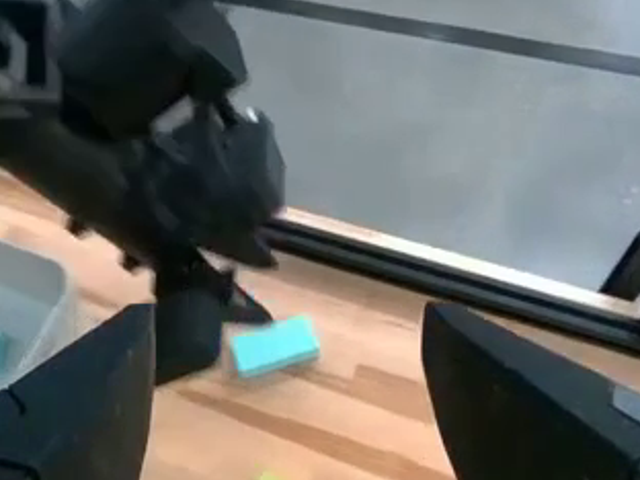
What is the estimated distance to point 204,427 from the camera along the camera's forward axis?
18.58 inches

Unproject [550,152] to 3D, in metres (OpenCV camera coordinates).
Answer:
(0.565, -0.219, 1.727)

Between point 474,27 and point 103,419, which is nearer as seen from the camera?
point 103,419

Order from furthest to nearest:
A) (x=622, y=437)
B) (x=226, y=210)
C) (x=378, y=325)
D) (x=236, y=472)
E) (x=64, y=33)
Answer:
1. (x=378, y=325)
2. (x=236, y=472)
3. (x=226, y=210)
4. (x=64, y=33)
5. (x=622, y=437)

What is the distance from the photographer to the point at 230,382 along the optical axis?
49.0 centimetres

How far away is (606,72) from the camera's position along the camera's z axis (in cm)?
188.3

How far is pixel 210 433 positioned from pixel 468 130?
4.757 ft

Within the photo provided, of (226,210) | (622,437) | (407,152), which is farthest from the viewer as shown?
(407,152)

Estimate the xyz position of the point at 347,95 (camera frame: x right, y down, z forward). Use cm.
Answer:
(7.2, -40.3, 186.2)

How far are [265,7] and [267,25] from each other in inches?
3.67

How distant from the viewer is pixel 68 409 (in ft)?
0.220

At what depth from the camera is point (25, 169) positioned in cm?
31.0

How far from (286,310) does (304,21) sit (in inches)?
66.83

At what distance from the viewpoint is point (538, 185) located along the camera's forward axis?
166.9 centimetres

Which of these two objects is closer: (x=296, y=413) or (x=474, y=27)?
(x=296, y=413)

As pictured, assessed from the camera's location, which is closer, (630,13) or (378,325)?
(378,325)

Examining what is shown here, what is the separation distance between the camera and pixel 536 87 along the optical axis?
1.860 metres

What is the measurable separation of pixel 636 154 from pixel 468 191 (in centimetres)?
42.7

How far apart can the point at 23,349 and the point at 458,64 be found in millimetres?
1655

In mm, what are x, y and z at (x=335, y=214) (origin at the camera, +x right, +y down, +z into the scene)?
(32, -63, 1629)

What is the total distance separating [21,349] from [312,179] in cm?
123.7

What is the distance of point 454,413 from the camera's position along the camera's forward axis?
98 mm

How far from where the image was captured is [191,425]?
0.473m
